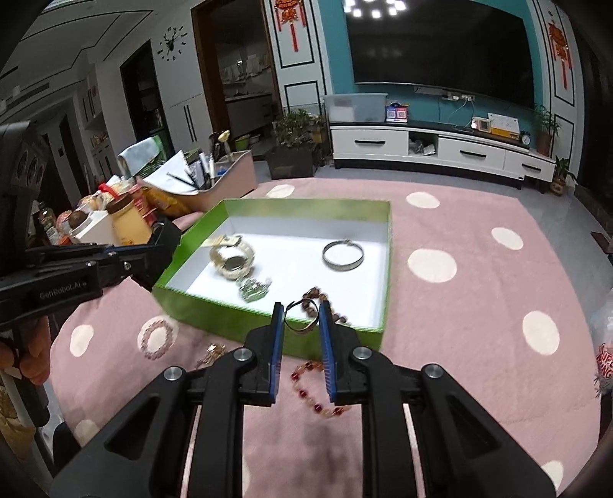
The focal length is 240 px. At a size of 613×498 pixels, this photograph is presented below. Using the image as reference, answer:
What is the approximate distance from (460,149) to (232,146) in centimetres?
249.5

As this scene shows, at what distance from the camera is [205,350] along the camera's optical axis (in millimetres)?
240

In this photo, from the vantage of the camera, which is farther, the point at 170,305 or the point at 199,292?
the point at 199,292

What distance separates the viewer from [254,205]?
0.375 meters

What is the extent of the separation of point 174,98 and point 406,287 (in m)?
3.214

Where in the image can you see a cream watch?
(231, 256)

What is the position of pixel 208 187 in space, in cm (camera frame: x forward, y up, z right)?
(50.3, 14.2, -21.8)

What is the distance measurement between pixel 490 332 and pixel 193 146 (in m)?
3.169

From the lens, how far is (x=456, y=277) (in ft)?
0.879

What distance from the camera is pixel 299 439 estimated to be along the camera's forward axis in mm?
154

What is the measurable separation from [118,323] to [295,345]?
0.299 m

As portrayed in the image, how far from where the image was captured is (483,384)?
15.2cm

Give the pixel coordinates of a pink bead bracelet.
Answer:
(155,339)

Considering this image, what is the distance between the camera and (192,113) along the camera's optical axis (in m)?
2.260

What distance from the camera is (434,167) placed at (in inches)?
62.05

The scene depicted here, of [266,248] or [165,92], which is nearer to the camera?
[266,248]

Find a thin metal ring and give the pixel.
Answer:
[301, 325]

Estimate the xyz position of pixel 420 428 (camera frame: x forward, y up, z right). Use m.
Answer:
(0.049, -0.054, 0.035)

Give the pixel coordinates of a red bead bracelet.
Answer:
[313,391]

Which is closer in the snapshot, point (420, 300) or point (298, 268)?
point (420, 300)

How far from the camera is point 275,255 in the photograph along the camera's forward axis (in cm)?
36.0
